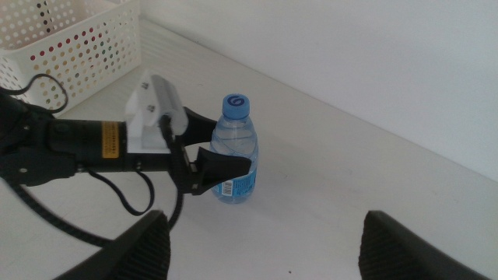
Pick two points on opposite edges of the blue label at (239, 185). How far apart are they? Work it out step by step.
True size ≈ 4.9 cm
Opposite edges: (221, 193), (255, 180)
Size in pixels = √((255 − 221)² + (193 − 180)²) = 36 px
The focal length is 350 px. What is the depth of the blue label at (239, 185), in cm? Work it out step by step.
Depth = focal length × true size / size in pixels = 350 × 4.9 / 36 = 47.6 cm
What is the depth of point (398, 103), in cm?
60.3
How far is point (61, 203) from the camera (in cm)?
48.6
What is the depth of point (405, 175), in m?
0.569
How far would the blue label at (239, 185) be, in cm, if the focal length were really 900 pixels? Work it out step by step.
Depth = focal length × true size / size in pixels = 900 × 4.9 / 36 = 122.5 cm
